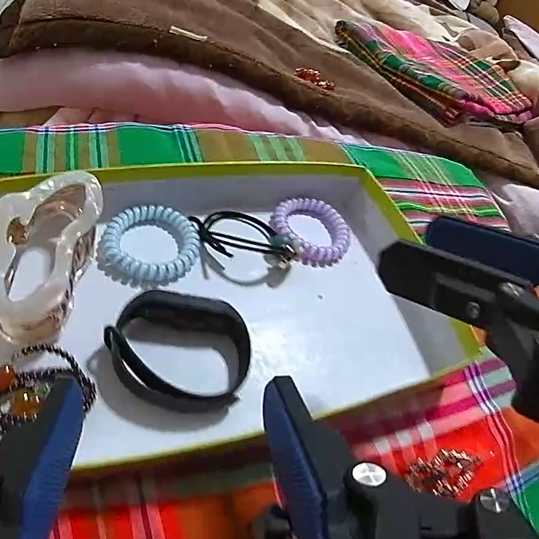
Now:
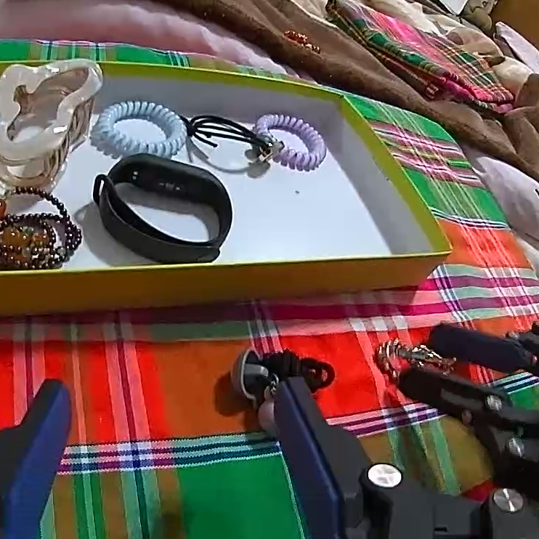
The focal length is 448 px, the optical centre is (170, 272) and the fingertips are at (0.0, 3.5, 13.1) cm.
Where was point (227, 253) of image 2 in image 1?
[247, 396]
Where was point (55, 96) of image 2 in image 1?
[54, 214]
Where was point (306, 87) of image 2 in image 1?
[325, 163]
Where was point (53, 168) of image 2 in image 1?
[59, 315]
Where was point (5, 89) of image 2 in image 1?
out of view
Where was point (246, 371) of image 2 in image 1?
[269, 526]
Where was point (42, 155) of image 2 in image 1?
[43, 315]
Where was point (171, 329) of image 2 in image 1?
[193, 484]
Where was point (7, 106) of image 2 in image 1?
[1, 250]
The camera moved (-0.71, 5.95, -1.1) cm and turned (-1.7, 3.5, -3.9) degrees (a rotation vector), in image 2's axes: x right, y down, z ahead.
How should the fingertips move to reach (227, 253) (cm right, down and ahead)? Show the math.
Match in image 1: (247, 396)
Lens distortion: small
Corrected for the turn = (247, 396) rotated by (1.7, -3.5, 3.9) degrees = (211, 385)
Shift in y = 385 - 253 = 132 px
Pixels from centre = 385 - 272 = 113 px
Depth = (focal length * move down - pixels from centre * move ahead) / shift = (448 * 5.95 - 113 * (-1.1)) / 132 = (2665.6 - (-124.3)) / 132 = 2789.9 / 132 = 21.1 cm
Right of the camera = (x - centre x) * depth / focal length = (227 - 170) * 21.1 / 448 = 2.7 cm
Down from the camera = (y - centre y) * depth / focal length = (253 - 272) * 21.1 / 448 = -0.9 cm
Offset = (right, down, depth) - fingertips = (2.7, -0.9, 21.1) - (0.0, 3.5, 13.1) = (2.7, -4.4, 8.0) cm
Between the fingers? no
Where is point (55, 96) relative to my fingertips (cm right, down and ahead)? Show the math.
Match in image 1: (54, 214)
Lens distortion: too large to triangulate
Estimated depth: about 21.5 cm
Right of the camera: about -6.0 cm
Down from the camera: about -9.2 cm
Offset = (right, down, depth) - fingertips = (-6.0, -9.2, 21.5) - (0.0, 3.5, 13.1) = (-6.0, -12.7, 8.4) cm
Between the fingers? no
